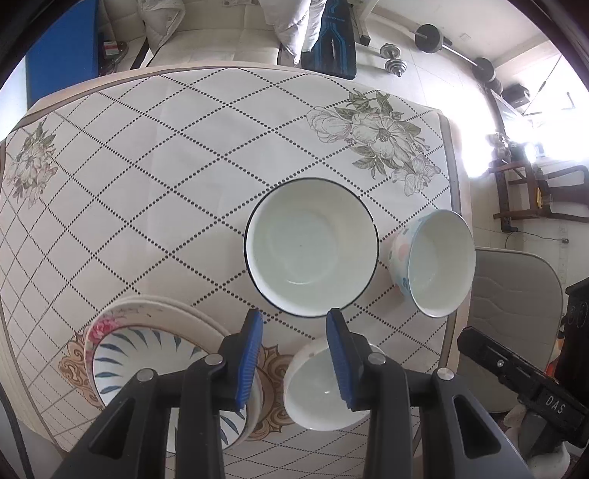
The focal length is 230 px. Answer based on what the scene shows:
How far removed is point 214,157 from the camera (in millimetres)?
226

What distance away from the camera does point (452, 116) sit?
1220 mm

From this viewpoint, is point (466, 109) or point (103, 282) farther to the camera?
point (466, 109)

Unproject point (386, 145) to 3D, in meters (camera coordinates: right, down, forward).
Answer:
(0.119, -0.123, 0.267)

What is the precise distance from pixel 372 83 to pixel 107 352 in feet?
4.995

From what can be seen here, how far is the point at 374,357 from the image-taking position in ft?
0.255

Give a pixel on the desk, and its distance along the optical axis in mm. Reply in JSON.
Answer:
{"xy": [146, 178], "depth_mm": 210}

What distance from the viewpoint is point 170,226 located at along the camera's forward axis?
0.216 meters

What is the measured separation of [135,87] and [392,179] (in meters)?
0.359

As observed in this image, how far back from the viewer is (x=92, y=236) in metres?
0.195

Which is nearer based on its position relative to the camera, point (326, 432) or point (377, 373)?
point (377, 373)

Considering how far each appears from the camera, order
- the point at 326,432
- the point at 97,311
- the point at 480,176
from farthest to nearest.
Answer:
1. the point at 480,176
2. the point at 326,432
3. the point at 97,311

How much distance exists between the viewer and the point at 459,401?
50 millimetres

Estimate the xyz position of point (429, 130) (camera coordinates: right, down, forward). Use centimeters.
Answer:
(20.4, -16.9, 28.3)

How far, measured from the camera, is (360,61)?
1074 mm

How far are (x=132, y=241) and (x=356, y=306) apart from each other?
26.2 cm

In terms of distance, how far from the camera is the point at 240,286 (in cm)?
22.9

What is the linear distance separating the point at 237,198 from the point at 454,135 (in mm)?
360
